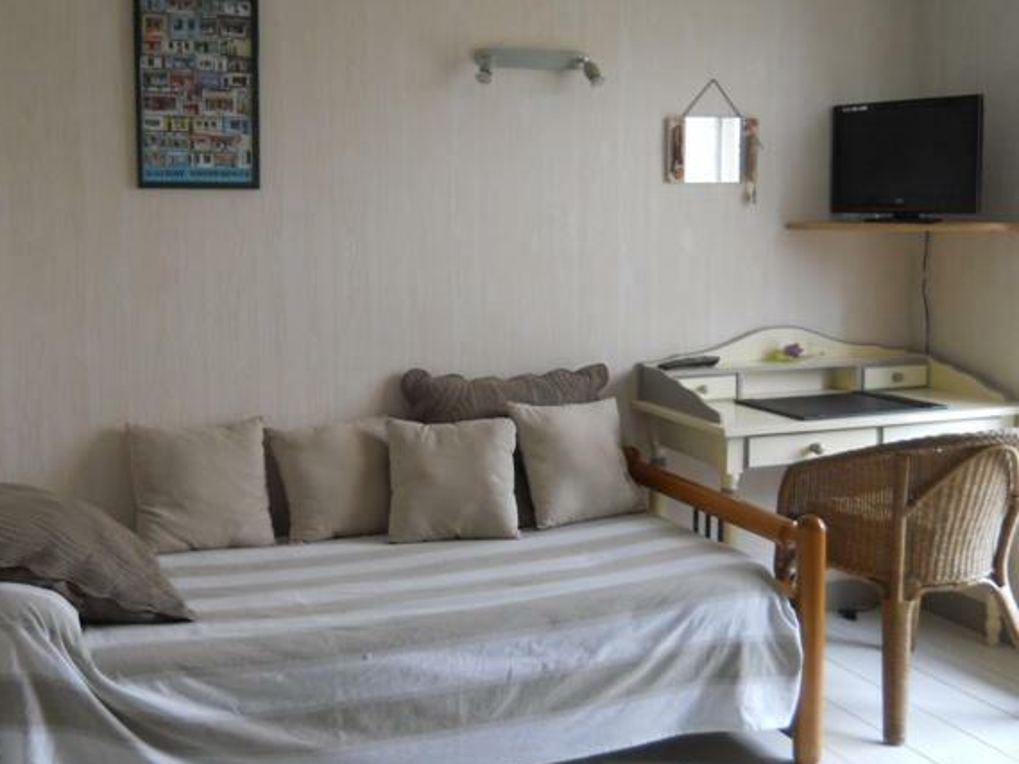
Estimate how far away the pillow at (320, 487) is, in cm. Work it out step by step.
Endpoints: (329, 423), (329, 539)
True span ≈ 34.0 cm
Span in pixels = 539 - 423 = 116 px
Focal length ≈ 1230 px
Depth = focal length · true span / span in pixels = 1230 · 34.0 / 116 = 360.5 cm
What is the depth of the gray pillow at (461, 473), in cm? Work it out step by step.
Endpoints: (389, 479), (515, 479)
True span ≈ 36.7 cm
Span in pixels = 515 - 389 = 126 px
Depth = focal length · true span / span in pixels = 1230 · 36.7 / 126 = 358.3 cm
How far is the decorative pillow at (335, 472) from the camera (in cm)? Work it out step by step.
Endpoints: (327, 423), (326, 540)
True span ≈ 34.1 cm
Span in pixels = √((327 - 326)² + (540 - 423)²) = 117 px
Depth = focal length · true span / span in pixels = 1230 · 34.1 / 117 = 358.5 cm
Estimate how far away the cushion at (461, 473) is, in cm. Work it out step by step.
Endpoints: (389, 480), (515, 480)
True span ≈ 36.5 cm
Span in pixels = 515 - 389 = 126 px
Depth = focal length · true span / span in pixels = 1230 · 36.5 / 126 = 356.3 cm
